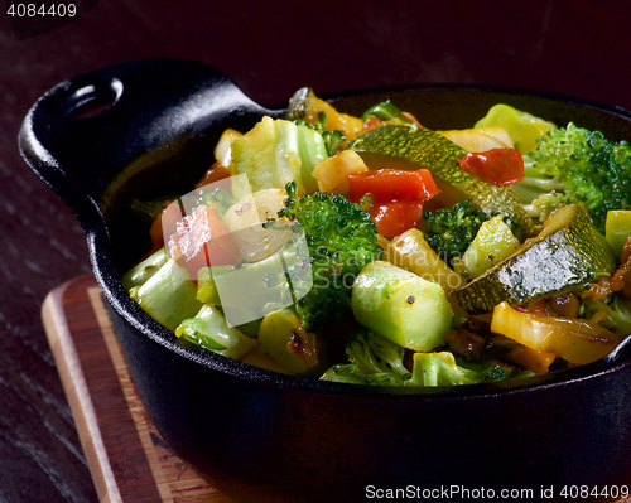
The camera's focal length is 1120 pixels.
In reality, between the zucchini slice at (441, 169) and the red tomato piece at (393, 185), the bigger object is the zucchini slice.
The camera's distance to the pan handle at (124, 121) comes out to three hundred fifty-four millimetres.
